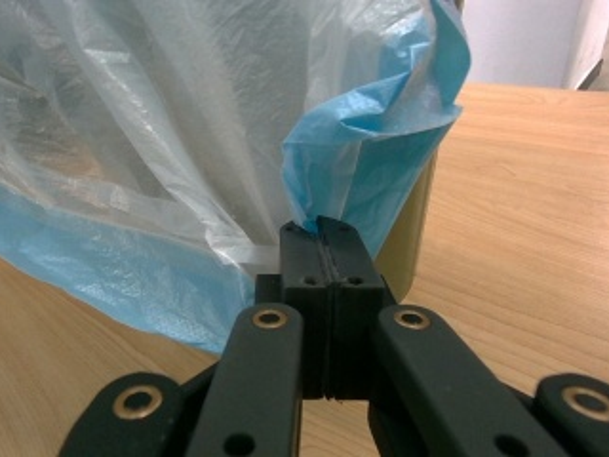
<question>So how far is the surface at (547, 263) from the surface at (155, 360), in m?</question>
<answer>approx 0.245m</answer>
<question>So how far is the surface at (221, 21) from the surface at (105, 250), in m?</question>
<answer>approx 0.096m</answer>
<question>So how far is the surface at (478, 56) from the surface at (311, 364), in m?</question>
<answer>approx 1.901m</answer>
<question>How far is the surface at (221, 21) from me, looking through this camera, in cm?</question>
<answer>Its depth is about 11.1cm.</answer>
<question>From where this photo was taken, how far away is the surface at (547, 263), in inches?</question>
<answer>Close to 10.5in.</answer>
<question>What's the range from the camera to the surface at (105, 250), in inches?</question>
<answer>6.1in, roughly.</answer>
